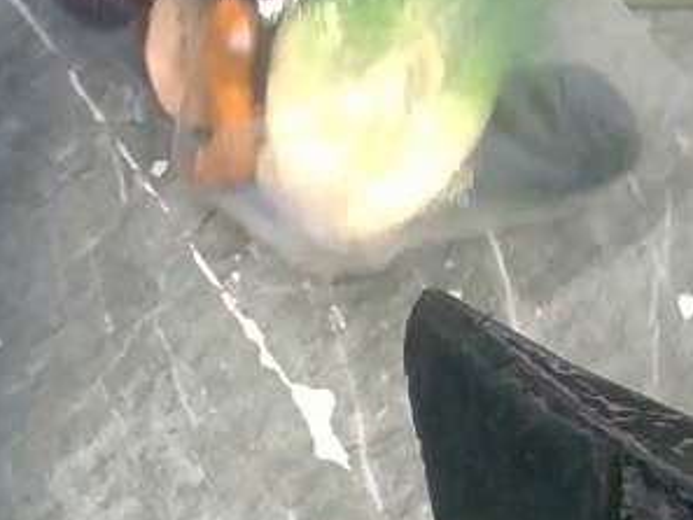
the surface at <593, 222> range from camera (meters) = 0.491
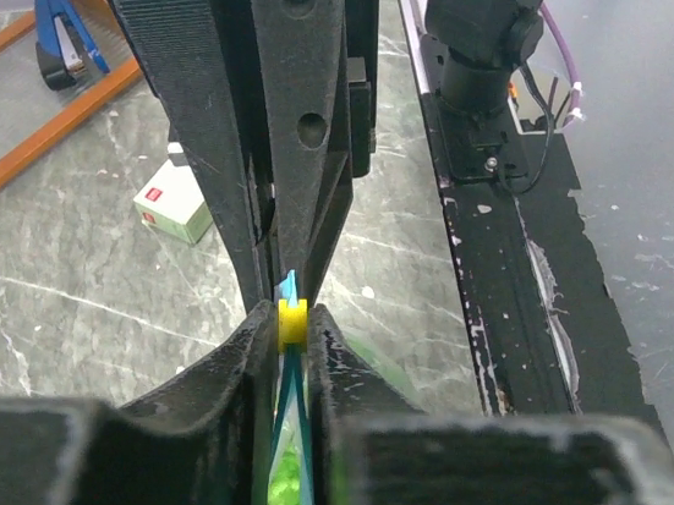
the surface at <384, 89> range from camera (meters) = 0.545
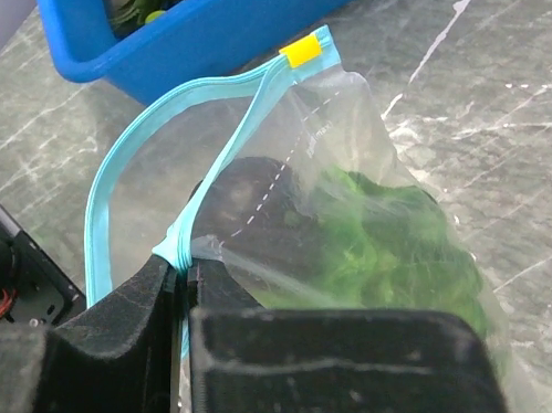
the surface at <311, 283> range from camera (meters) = 0.175
